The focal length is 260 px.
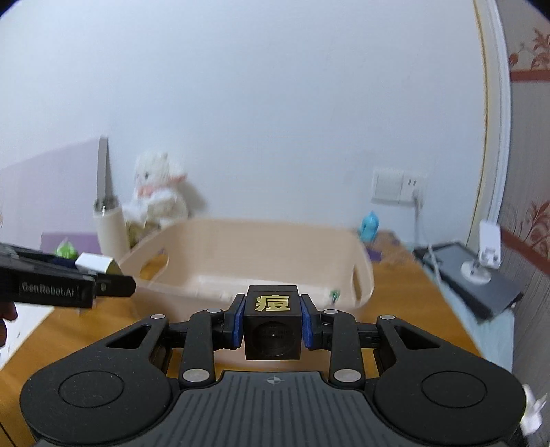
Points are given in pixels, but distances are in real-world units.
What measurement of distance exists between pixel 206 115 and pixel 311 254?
474 millimetres

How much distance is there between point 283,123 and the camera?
615mm

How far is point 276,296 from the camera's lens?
131 mm

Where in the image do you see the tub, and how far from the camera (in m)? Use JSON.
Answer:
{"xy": [220, 241], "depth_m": 0.438}

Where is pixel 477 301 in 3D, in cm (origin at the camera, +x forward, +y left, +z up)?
(45.2, -48.0, -14.2)

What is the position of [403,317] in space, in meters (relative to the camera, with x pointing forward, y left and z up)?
(0.371, -0.211, -0.125)

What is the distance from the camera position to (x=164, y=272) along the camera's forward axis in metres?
0.386

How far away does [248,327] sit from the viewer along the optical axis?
0.113 meters

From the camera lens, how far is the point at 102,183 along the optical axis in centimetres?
64.9

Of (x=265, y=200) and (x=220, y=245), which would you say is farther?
(x=265, y=200)

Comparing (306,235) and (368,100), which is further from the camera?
(368,100)

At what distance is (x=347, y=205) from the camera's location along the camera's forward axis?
700 mm

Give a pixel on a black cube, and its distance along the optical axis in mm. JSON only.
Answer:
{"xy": [272, 322], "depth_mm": 113}

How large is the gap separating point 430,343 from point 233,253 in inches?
15.54

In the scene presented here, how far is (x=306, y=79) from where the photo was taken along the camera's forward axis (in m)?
0.560

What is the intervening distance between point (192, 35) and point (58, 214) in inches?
28.00

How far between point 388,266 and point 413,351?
20.04 inches

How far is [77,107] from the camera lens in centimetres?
57.8
